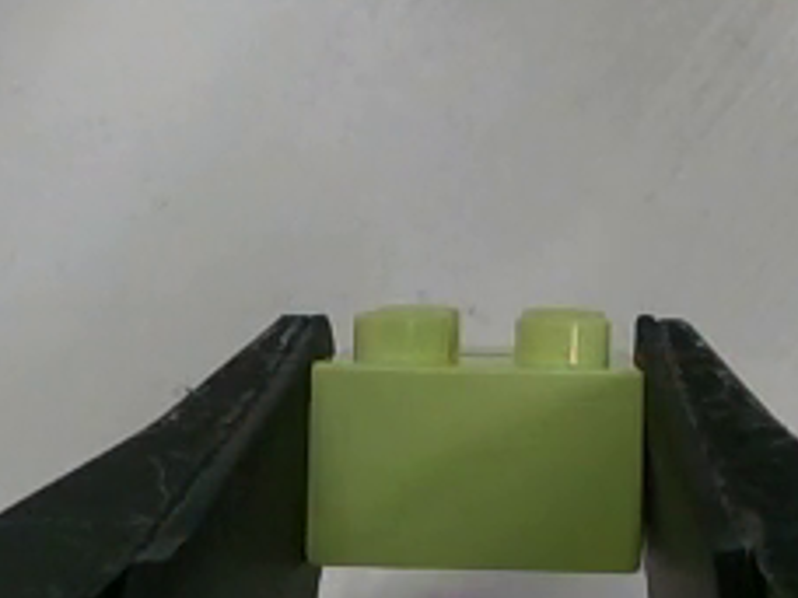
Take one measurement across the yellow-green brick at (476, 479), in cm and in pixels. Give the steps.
True size ≈ 2.0 cm
Endpoints: (476, 354), (476, 568)
Size in pixels = 568 - 354 = 214 px
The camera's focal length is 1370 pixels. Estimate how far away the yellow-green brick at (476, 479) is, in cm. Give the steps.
Depth = focal length * true size / size in pixels = 1370 * 2.0 / 214 = 12.8 cm
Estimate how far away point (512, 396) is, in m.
0.13
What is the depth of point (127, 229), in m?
0.27
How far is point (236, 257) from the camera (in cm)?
27.1
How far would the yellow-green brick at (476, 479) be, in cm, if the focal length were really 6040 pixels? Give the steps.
Depth = focal length * true size / size in pixels = 6040 * 2.0 / 214 = 56.4 cm
